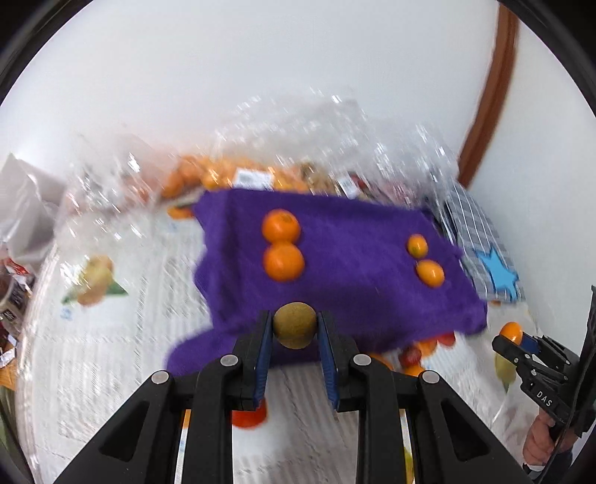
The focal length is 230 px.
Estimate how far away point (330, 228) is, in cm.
31.7
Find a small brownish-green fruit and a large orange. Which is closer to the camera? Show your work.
Small brownish-green fruit: at (294, 319), depth ~ 11.0 cm
Large orange: at (282, 259), depth ~ 22.0 cm
Depths: 11.0 < 22.0
Answer: small brownish-green fruit
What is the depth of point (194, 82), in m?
0.27
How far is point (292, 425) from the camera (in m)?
0.14
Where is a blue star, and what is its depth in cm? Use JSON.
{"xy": [491, 263], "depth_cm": 34.2}
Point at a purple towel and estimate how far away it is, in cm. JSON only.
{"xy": [358, 274], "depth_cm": 26.5}
